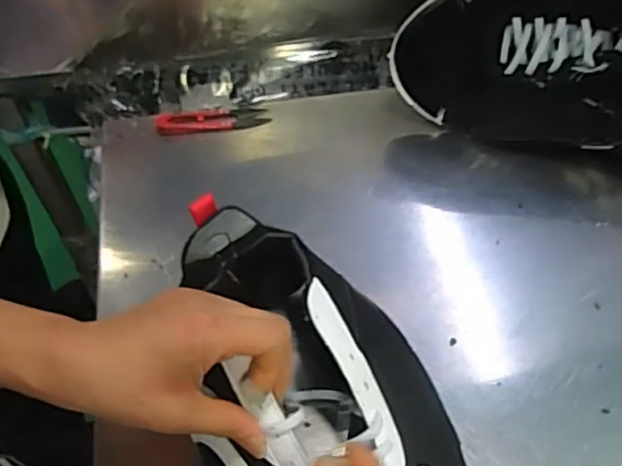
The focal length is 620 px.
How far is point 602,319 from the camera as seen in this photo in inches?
17.96

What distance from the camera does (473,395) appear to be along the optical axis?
41.4 centimetres

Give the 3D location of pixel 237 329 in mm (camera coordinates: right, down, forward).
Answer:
(-37, 51, 312)

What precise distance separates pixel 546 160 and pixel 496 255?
12.4cm

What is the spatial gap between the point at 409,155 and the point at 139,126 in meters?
0.251

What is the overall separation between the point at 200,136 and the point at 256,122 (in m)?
0.054

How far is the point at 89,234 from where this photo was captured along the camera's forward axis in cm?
80.3

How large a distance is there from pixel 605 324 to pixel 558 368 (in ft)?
0.188

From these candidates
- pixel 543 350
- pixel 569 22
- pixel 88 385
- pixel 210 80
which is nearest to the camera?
pixel 88 385

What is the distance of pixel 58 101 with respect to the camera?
649mm

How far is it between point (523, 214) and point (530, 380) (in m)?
0.155

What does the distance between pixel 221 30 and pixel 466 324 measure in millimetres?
363

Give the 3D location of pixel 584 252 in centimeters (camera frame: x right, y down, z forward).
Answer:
(21.9, 1.9, 49.4)

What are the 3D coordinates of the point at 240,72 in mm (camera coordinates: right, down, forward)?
(-68, -150, 628)

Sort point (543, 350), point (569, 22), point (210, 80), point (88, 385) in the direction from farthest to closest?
point (210, 80)
point (569, 22)
point (543, 350)
point (88, 385)

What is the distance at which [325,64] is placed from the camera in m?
0.628

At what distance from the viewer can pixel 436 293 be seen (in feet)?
1.554

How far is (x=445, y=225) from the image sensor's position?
52.0cm

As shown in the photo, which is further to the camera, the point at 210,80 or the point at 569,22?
the point at 210,80

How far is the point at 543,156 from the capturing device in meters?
0.567

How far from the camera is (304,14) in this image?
61.6 cm

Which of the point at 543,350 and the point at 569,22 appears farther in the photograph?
the point at 569,22
